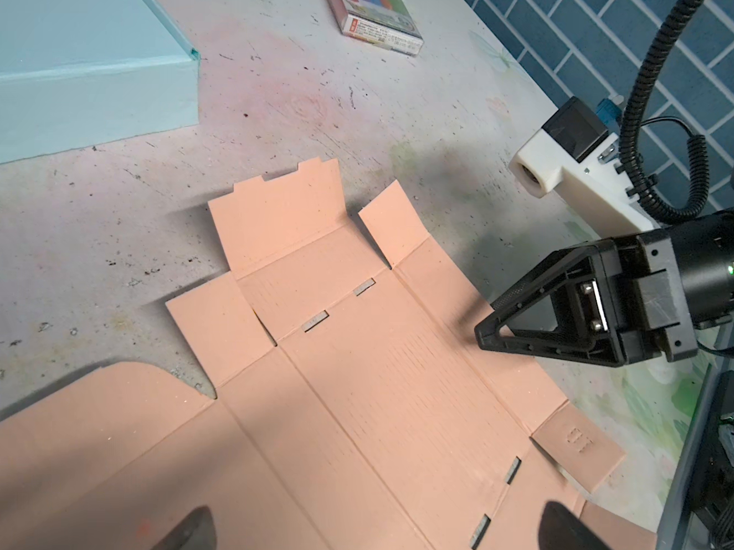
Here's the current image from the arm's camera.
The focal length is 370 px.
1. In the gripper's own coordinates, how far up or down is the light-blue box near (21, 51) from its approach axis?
11 centimetres up
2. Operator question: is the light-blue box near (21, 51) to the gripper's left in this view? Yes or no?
Yes
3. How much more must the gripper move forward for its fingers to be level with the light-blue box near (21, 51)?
15 centimetres
